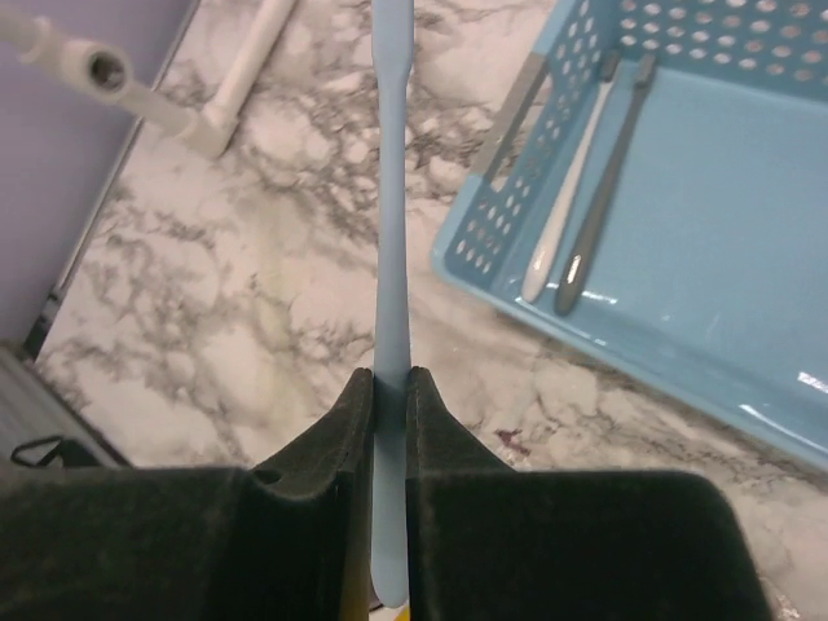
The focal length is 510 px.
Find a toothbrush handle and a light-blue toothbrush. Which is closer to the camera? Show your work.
Toothbrush handle: pixel (550, 238), depth ≈ 35.1 cm
Light-blue toothbrush: pixel (392, 32), depth ≈ 12.8 cm
Compare the depths: 12.8 < 35.1
Closer to the camera: light-blue toothbrush
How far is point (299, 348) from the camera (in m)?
0.430
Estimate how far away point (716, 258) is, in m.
0.311
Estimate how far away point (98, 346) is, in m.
0.538
